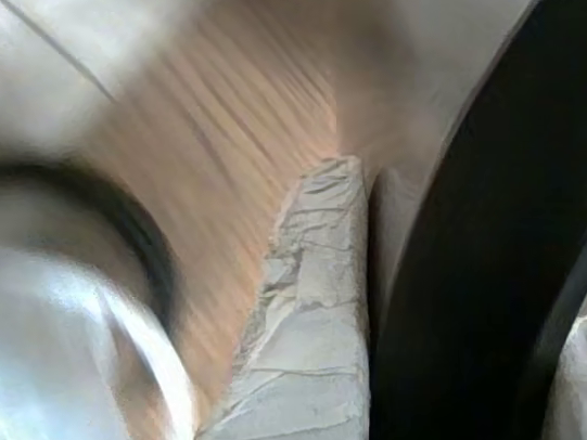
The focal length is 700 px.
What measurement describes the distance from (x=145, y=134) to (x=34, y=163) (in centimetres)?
8.4

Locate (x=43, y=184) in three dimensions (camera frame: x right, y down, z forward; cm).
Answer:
(-18.6, -2.7, 55.0)

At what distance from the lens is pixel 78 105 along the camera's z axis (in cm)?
54.0

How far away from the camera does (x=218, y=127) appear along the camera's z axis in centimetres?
55.1

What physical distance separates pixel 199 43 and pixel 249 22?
0.041m

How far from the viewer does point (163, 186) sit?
0.558m

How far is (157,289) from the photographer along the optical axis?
568 millimetres

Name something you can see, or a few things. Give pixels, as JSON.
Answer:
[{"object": "wide black ring", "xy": [545, 154]}]

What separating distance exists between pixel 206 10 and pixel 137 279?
0.702 ft

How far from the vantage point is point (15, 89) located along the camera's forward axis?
535mm

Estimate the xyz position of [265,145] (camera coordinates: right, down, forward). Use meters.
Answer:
(-0.021, -0.059, 0.557)

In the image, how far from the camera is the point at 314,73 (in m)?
0.549

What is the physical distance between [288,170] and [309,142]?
2.9 centimetres

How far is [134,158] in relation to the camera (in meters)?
0.552

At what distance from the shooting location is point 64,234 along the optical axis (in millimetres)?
556
